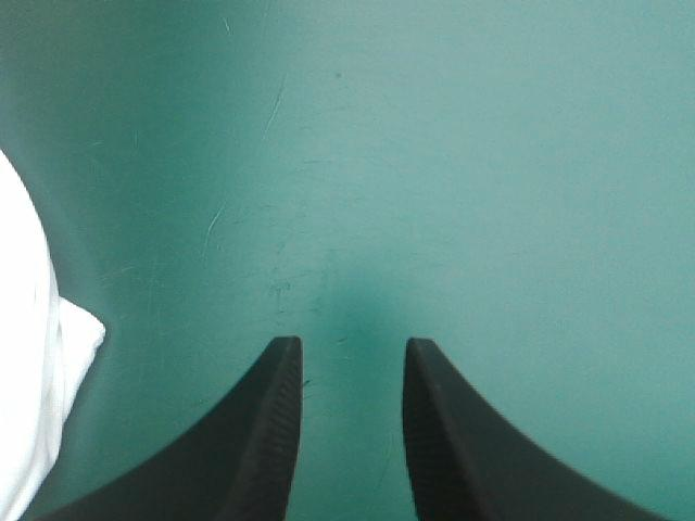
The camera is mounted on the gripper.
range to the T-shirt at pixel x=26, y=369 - 30.4 centimetres
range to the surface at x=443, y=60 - 32.2 centimetres
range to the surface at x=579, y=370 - 30.2 centimetres
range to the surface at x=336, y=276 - 31.0 centimetres
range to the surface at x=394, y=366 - 30.5 centimetres
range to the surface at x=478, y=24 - 32.3 centimetres
